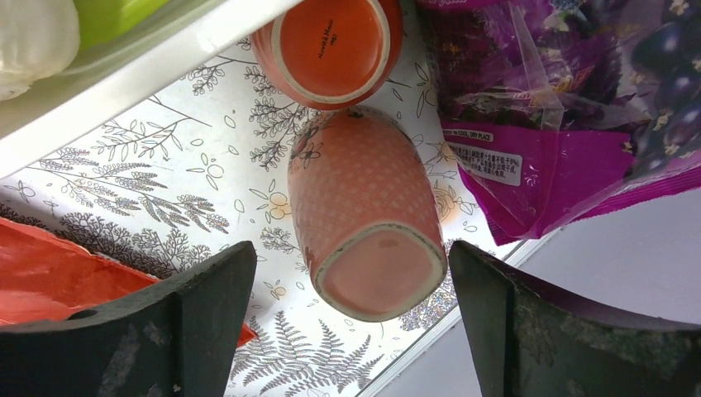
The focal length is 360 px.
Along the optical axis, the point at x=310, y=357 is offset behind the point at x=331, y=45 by 166 mm.
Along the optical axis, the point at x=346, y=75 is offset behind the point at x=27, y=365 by 69 mm.
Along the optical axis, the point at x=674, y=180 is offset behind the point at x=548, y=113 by 39 mm.
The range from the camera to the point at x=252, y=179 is 195 mm.
